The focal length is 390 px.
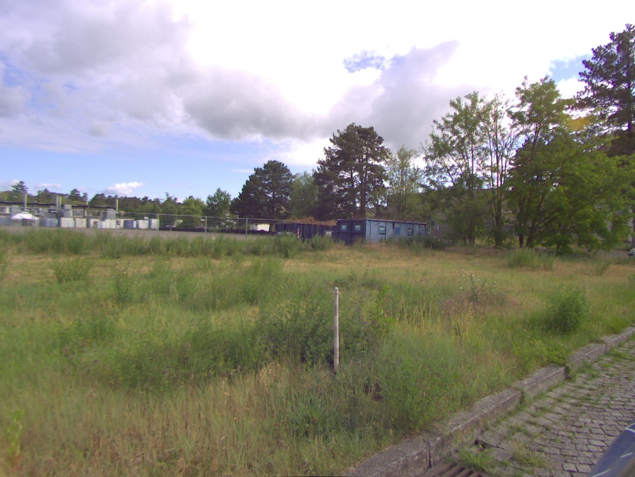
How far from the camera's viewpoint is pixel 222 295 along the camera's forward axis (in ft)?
20.6

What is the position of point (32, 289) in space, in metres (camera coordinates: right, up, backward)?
(-5.09, -0.88, -7.11)

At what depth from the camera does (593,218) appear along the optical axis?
61.9ft

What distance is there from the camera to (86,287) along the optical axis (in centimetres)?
742

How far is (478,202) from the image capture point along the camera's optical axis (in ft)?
81.5

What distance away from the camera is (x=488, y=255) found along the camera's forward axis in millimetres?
20031

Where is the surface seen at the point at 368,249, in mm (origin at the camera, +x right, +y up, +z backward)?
(2590, -556, -19858)

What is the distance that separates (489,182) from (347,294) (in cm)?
2016

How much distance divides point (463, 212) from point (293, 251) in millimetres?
11019

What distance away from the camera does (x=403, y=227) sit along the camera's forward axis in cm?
2588

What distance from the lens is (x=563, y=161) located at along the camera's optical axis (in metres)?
22.3

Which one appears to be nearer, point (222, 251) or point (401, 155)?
point (222, 251)

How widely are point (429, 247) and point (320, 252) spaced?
28.4 feet

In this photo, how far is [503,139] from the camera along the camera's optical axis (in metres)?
21.9

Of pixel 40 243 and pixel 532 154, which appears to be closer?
pixel 40 243

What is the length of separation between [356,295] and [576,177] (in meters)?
20.0

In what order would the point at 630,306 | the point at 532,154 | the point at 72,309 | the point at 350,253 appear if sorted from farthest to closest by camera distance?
the point at 532,154
the point at 350,253
the point at 630,306
the point at 72,309

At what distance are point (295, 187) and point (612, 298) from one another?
7119cm

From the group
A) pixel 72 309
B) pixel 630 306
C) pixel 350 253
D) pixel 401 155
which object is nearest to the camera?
pixel 72 309

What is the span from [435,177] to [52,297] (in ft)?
86.3

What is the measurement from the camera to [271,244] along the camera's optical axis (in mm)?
17097

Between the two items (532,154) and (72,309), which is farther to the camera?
(532,154)

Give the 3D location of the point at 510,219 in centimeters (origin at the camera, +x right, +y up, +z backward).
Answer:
(1354, 131, -2739)
